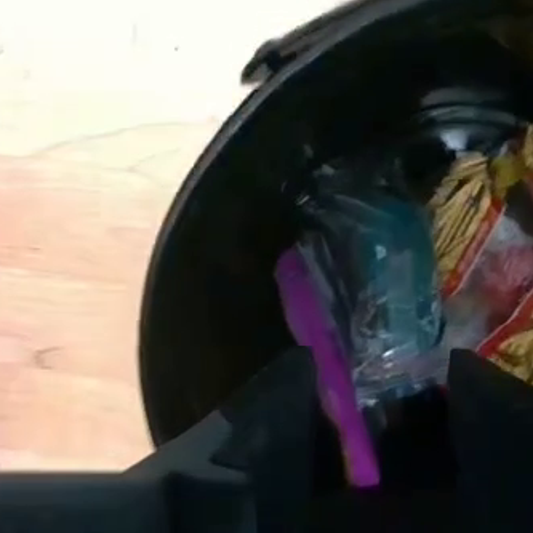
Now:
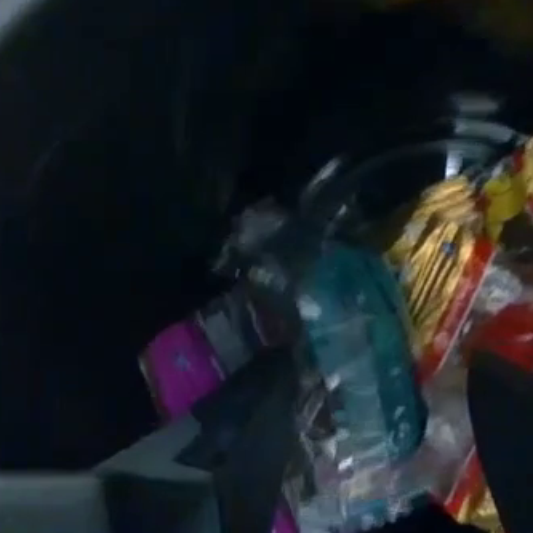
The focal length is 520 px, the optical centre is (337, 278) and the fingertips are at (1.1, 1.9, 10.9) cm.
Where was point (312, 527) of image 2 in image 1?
[362, 395]
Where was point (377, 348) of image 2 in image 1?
[414, 276]
